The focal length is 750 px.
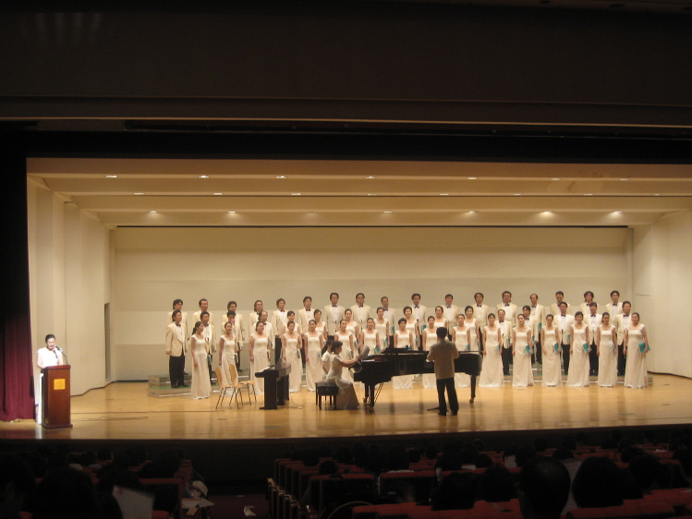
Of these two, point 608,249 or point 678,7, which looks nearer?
point 678,7

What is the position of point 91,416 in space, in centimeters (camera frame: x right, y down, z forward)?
(-381, 234, 1121)

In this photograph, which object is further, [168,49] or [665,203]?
[665,203]

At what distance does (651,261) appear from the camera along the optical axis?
16.0m

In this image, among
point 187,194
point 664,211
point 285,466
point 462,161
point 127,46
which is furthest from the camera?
point 664,211

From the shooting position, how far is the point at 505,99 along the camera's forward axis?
8905 mm

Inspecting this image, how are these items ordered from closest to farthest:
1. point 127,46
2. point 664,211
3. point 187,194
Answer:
1. point 127,46
2. point 187,194
3. point 664,211

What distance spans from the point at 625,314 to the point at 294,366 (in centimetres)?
636

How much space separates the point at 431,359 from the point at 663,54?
506 cm

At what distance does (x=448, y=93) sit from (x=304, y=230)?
25.1 ft

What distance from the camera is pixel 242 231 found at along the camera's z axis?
1597 centimetres

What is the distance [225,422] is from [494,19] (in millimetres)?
6421

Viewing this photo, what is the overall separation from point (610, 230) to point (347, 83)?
10.1 metres

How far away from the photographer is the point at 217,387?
46.4 ft

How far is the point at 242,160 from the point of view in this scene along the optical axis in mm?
10931

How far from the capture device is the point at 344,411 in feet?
37.9

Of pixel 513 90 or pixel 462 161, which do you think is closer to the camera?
pixel 513 90

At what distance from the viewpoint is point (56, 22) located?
853cm

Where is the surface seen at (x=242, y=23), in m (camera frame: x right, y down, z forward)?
(-1.19, -2.72, 8.65)

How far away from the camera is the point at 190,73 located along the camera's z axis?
8.63m

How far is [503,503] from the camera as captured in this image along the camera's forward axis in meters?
3.75

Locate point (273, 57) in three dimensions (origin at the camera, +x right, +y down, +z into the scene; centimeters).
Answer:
(-85, -234, 870)

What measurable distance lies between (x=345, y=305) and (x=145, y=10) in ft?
29.2
